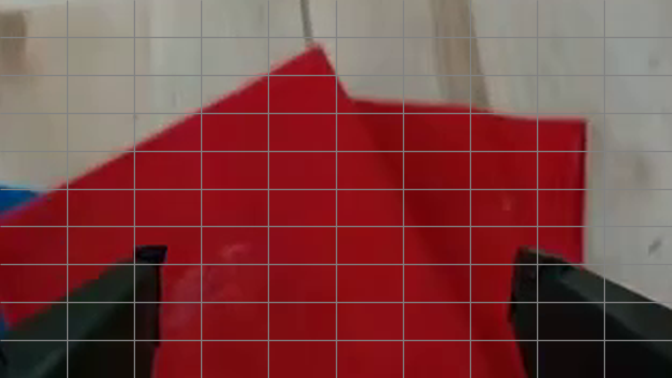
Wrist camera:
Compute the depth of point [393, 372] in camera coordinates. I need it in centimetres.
15.0
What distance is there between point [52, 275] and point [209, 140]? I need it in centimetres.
4.5
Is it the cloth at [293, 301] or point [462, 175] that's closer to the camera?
cloth at [293, 301]
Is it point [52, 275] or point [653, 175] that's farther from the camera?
point [653, 175]
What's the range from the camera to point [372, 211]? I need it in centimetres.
15.7
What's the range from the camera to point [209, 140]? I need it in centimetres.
15.7
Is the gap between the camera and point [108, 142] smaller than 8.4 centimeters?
No.
